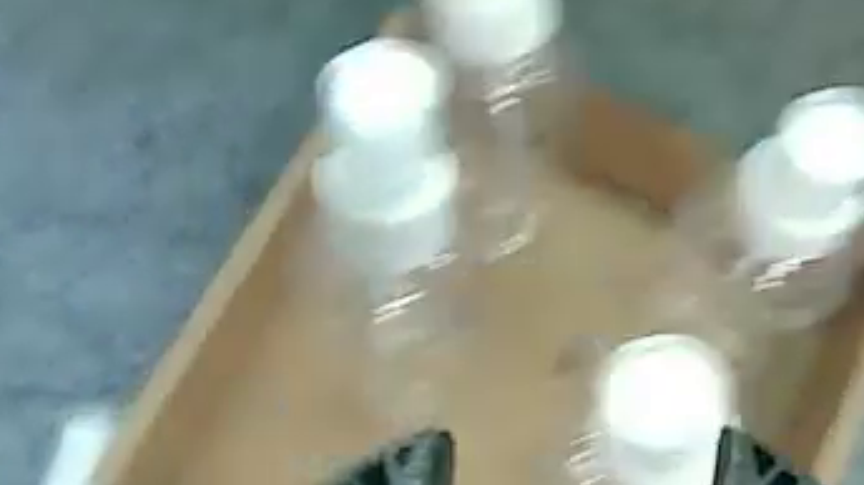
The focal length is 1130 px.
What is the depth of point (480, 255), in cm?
32.3
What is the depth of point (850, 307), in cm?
31.3
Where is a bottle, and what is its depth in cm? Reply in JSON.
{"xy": [388, 167], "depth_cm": 18.7}
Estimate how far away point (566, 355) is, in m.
0.316
